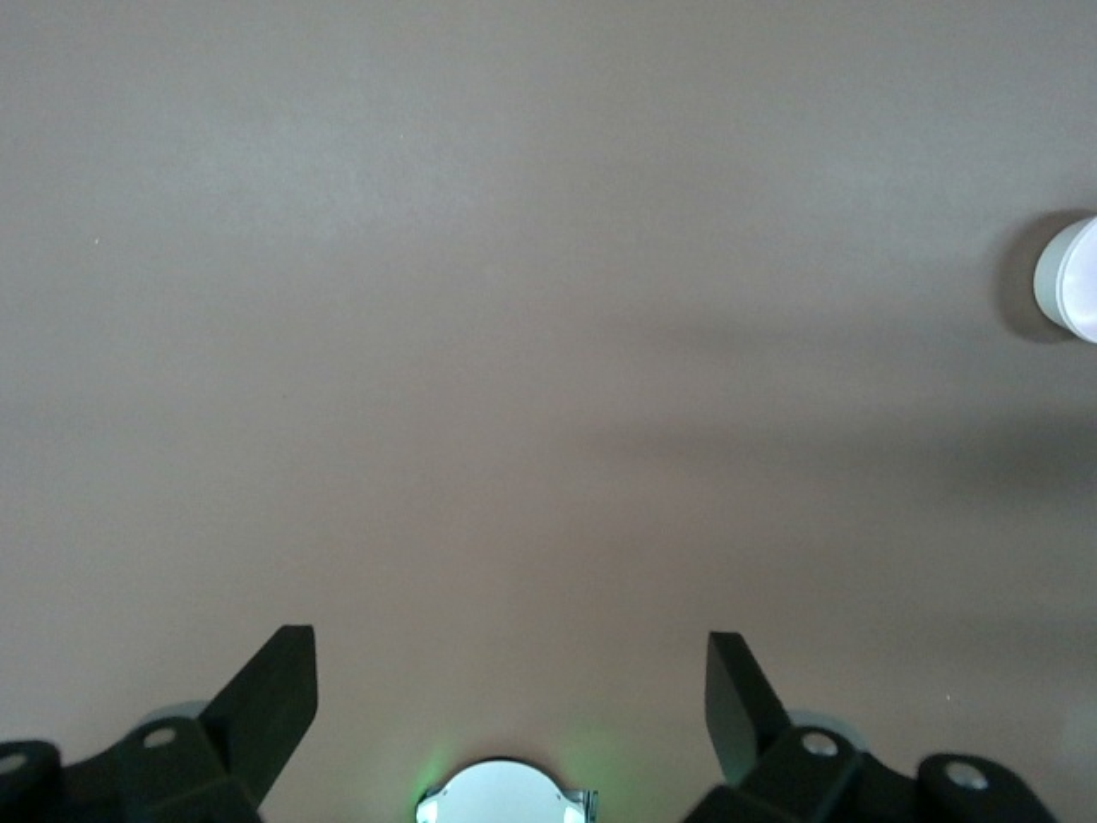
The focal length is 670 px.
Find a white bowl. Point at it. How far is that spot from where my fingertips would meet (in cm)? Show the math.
Where the fingertips would meet: pixel (512, 670), depth ≈ 16.4 cm
White bowl: pixel (1065, 283), depth ≈ 55.5 cm
Ahead = object depth − fingertip depth = 55.5 − 16.4 = 39.1 cm
Right of the fingertips ≈ 44.2 cm
Down from the fingertips ≈ -17.6 cm
Straight-line distance = √(ahead² + right² + down²) = √(39.1² + 44.2² + (-17.6)²) = 61.6 cm
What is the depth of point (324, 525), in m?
0.65
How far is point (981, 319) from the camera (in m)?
0.61
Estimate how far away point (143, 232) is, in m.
0.58
